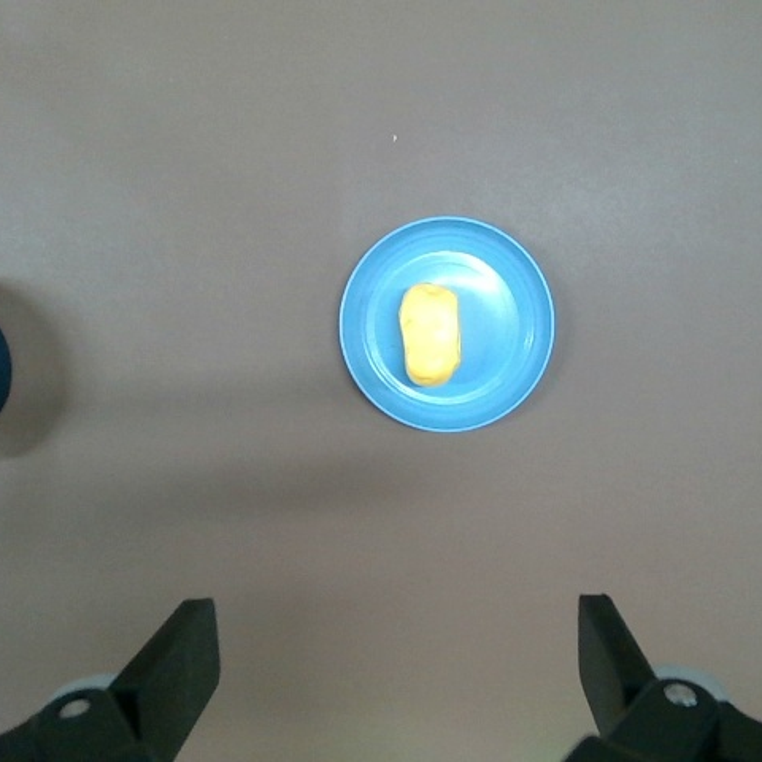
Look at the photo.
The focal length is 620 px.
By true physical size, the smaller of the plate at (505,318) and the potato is the potato.
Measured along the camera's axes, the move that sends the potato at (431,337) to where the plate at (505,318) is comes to 3 in right, 1 in up and 2 in forward.
